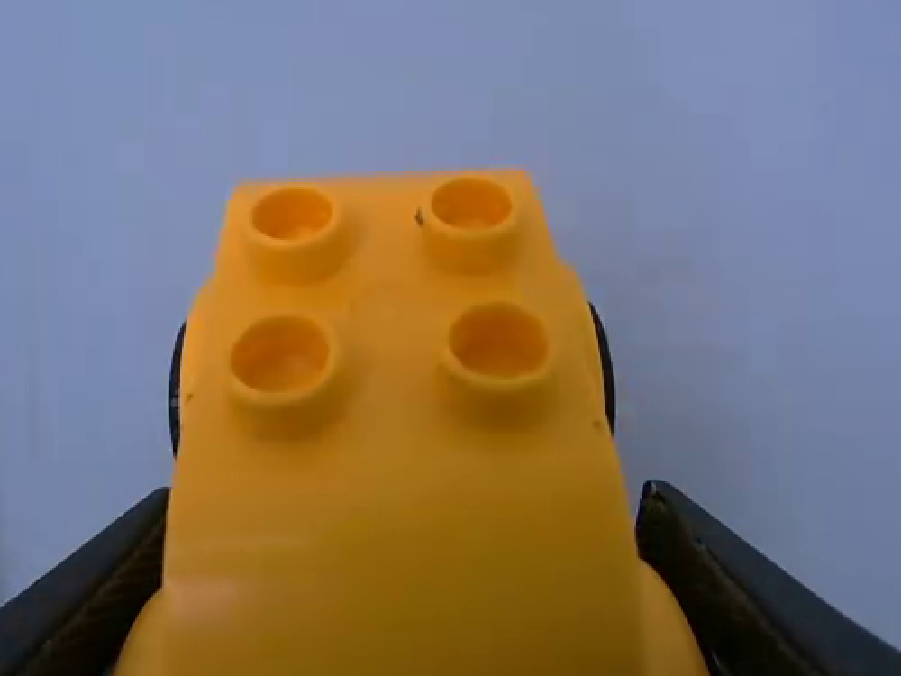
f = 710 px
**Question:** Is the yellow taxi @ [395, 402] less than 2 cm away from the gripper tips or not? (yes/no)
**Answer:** No.

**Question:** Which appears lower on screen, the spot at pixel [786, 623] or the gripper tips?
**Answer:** The spot at pixel [786, 623].

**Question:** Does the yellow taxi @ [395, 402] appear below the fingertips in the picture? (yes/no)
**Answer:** No.

